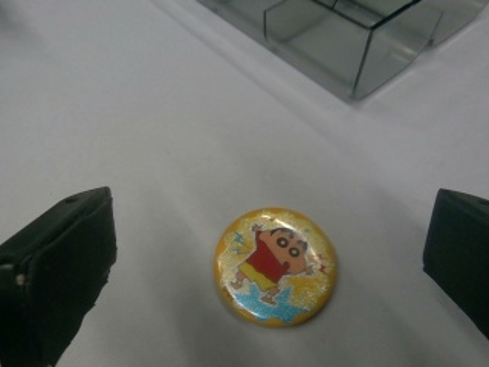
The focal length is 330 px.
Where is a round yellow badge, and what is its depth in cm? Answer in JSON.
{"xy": [274, 253], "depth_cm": 12.2}
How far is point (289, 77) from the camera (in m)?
0.181
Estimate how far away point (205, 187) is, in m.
0.147
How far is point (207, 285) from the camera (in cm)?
12.4
